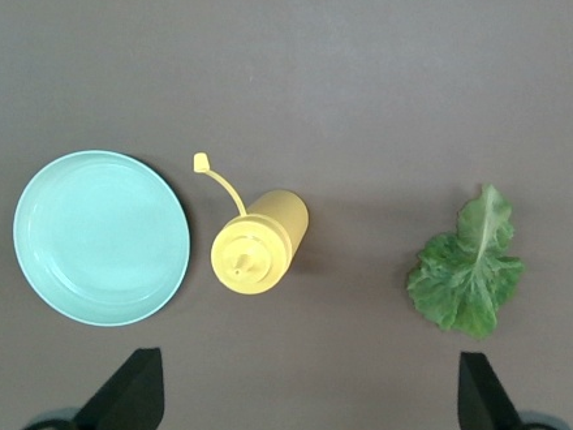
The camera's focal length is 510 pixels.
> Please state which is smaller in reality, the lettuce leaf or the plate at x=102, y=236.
lettuce leaf
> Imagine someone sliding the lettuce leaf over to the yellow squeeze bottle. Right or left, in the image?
left
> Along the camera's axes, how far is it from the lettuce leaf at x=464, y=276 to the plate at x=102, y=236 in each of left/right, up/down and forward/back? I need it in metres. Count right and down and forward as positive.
(-0.406, -0.042, 0.020)
